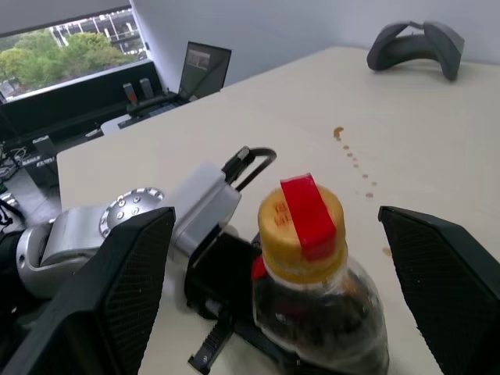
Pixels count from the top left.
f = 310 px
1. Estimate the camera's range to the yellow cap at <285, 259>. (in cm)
10.5 centimeters
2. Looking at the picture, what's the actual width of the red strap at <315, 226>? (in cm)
1.2 centimeters
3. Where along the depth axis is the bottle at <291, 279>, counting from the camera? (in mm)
112 millimeters
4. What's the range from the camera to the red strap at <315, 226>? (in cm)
10.2 centimeters
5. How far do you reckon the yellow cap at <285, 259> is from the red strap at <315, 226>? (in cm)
1.5 centimeters
